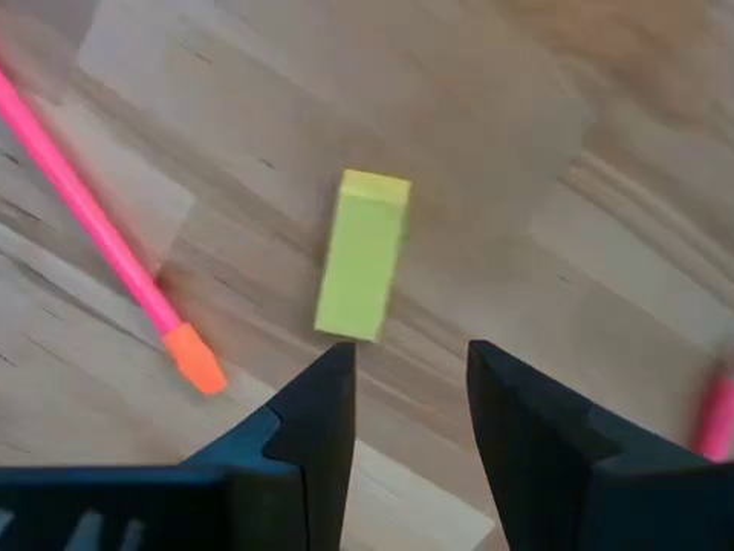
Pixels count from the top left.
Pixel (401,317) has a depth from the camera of 6.2 in.
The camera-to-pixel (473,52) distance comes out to 5.3 in.
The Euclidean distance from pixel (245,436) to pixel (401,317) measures 3.8 in.
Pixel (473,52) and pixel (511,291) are 2.8 in apart.
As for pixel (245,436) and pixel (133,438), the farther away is pixel (133,438).
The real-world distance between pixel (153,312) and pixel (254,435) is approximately 4.3 in.
